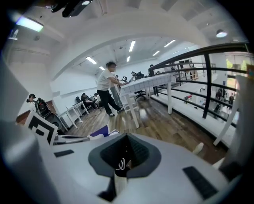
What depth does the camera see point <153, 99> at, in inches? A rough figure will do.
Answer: 76 inches.
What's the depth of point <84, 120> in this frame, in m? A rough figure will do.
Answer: 2.24 metres.
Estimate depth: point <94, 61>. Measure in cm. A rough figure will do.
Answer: 308 centimetres.
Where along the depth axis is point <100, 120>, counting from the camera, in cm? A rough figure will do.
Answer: 180 centimetres.
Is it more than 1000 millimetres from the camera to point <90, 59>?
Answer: Yes.
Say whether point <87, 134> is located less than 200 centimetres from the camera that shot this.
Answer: Yes.
